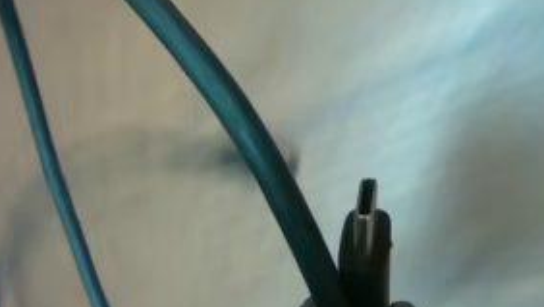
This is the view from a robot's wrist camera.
Check if the surface at 166,213 is closer to camera than the surface at 494,157.
1. Yes
2. No
Answer:
2.
How much is the distance from the surface at 166,213 to the surface at 373,151?
1. 32 centimetres
2. 54 centimetres
3. 19 centimetres
4. 11 centimetres
Answer:
4.
is the surface at 373,151 further away than 10 centimetres from cam
1. No
2. Yes
Answer:
2.
Tell me the distance from the camera to the surface at 191,207.
1. 16 centimetres
2. 33 centimetres
Answer:
2.
How far does the surface at 307,2 lie from the point of view of this shot?
1. 30 centimetres
2. 60 centimetres
Answer:
1.
Estimate the camera's range to the surface at 60,64.
1. 11 centimetres
2. 35 centimetres
3. 19 centimetres
Answer:
2.
How much distance separates the camera from the surface at 93,51?
1. 196 centimetres
2. 34 centimetres
3. 61 centimetres
4. 110 centimetres
Answer:
2.
Using depth, how far is the surface at 191,207 from the surface at 60,64?
1. 11 centimetres
2. 5 centimetres
Answer:
1.
